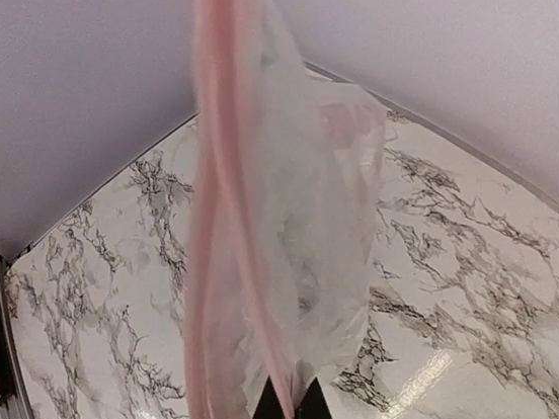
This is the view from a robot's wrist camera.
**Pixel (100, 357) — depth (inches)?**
I'd estimate 15.0 in.

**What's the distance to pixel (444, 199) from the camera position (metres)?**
Maybe 0.400 m.

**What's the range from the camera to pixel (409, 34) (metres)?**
It's roughly 0.408 m from the lens.

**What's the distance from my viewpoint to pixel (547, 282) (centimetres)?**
Maybe 30.6 cm.

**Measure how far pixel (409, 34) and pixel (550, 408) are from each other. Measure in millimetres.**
Best guess: 476 mm.

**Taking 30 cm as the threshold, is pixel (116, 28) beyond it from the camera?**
Yes

